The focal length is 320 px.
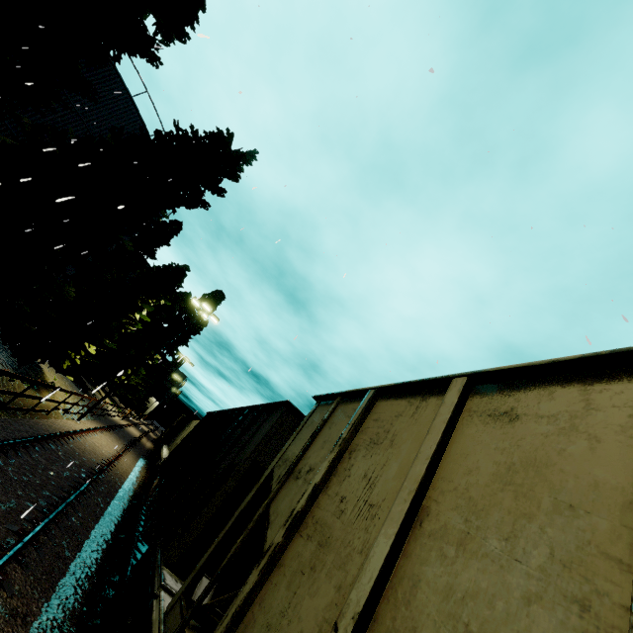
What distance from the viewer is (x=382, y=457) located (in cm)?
252

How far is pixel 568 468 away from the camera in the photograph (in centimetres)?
143

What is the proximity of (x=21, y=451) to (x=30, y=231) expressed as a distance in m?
7.19

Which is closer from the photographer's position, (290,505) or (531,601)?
(531,601)

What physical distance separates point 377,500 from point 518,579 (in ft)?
3.38

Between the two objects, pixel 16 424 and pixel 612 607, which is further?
pixel 16 424

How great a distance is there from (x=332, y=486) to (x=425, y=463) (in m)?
1.07

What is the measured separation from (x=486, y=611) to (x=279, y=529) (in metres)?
1.85

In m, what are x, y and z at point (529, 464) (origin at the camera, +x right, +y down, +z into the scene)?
(1.06, 0.74, 1.58)

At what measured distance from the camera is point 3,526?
5445 millimetres

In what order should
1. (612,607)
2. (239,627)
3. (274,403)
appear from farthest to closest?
(274,403)
(239,627)
(612,607)

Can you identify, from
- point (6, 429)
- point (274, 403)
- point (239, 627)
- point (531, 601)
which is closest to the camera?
point (531, 601)

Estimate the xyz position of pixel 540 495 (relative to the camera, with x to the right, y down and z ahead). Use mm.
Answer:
(1015, 809, 1434)

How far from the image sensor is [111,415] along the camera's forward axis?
31.7 meters

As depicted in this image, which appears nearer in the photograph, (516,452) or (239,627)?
(516,452)

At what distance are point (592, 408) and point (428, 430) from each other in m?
0.94

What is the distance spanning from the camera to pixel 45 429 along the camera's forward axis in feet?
38.9

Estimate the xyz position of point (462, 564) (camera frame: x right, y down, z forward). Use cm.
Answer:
(67, 114, 146)

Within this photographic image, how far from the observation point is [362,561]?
6.23 ft

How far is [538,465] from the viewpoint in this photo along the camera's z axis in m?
1.54

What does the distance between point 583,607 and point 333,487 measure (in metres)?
1.87

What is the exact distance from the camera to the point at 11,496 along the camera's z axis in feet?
21.2

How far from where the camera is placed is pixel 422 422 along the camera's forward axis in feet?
8.07
